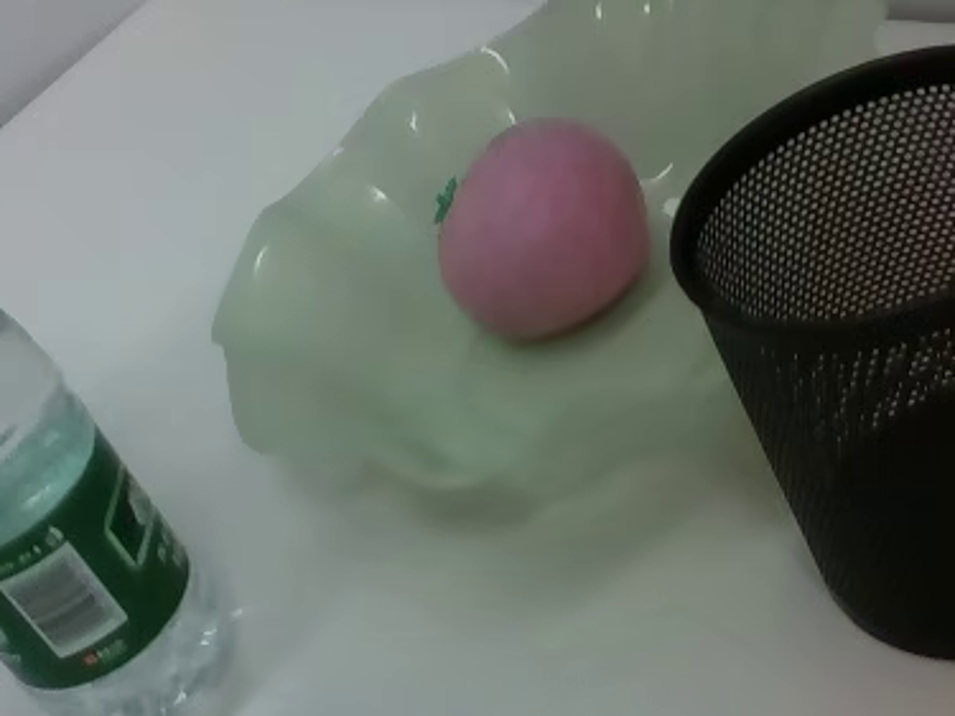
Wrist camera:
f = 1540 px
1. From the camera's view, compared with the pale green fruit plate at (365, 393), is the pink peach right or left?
right
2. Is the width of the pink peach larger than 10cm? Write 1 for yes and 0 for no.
0
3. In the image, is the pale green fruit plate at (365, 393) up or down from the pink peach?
down
